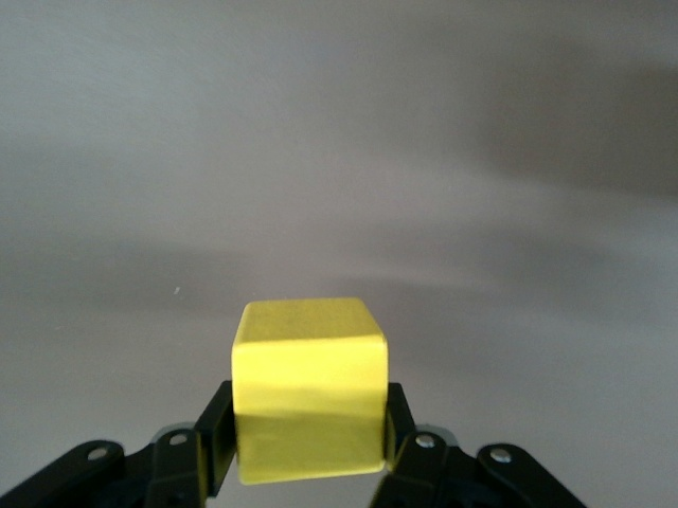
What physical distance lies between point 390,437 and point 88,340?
0.933 ft

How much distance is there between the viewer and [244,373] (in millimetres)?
130

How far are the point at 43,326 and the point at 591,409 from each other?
1.527 ft

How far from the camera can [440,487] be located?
0.096 meters

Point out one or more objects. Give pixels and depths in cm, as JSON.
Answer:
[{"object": "block", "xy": [310, 386], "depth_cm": 13.3}]

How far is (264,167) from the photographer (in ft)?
0.971

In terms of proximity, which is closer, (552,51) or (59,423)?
(552,51)

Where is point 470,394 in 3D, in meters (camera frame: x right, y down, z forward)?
(0.112, 0.120, 0.353)

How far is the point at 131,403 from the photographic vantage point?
33.4 centimetres

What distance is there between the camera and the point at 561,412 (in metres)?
0.364

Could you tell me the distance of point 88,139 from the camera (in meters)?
0.283

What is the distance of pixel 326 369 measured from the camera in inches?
5.24

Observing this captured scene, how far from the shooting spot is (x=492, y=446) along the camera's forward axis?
11.1 centimetres

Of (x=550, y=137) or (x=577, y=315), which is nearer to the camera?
(x=550, y=137)

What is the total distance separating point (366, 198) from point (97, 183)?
193 millimetres

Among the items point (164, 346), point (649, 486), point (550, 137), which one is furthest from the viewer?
point (649, 486)

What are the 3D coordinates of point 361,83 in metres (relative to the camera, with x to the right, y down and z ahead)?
(0.014, -0.121, 0.286)

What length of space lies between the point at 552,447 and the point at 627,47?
1.102 ft
